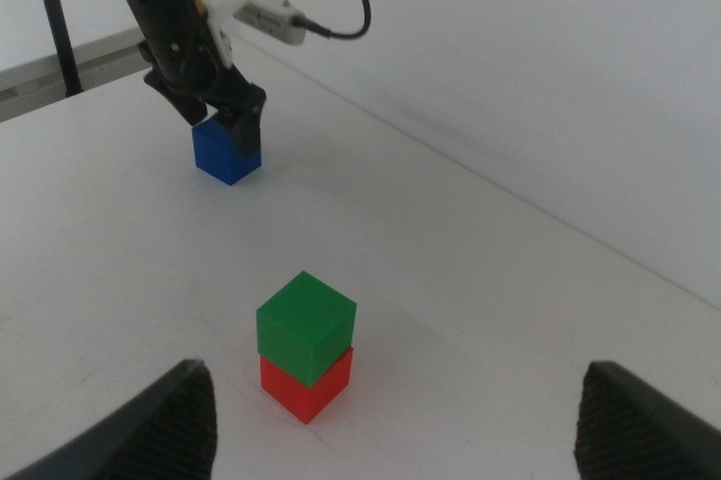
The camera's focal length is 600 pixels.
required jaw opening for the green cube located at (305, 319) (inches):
2.7
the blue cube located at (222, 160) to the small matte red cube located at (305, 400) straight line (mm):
293
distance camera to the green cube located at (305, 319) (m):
0.414
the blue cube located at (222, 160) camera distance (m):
0.638
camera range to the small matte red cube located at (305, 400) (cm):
45.8
